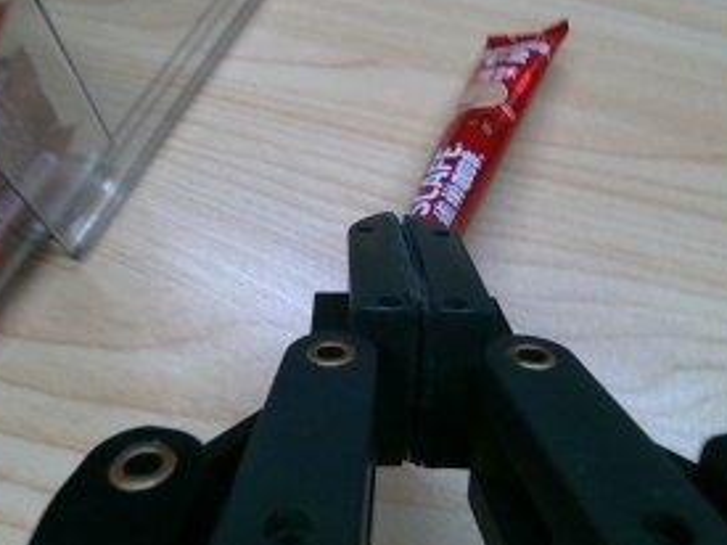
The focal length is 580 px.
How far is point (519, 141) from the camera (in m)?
0.168
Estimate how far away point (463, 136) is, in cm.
15.7
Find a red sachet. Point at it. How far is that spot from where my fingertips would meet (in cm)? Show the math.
Where the fingertips would meet: pixel (395, 290), depth ≈ 11.2 cm
Red sachet: pixel (479, 128), depth ≈ 15.7 cm
Ahead = object depth − fingertip depth = 15.7 − 11.2 = 4.5 cm
Right of the fingertips ≈ 2.7 cm
Down from the fingertips ≈ -4.1 cm
Total distance = √(ahead² + right² + down²) = √(4.5² + 2.7² + (-4.1)²) = 6.7 cm
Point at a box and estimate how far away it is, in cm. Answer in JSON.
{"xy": [62, 154], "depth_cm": 13.7}
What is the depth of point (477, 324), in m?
0.081
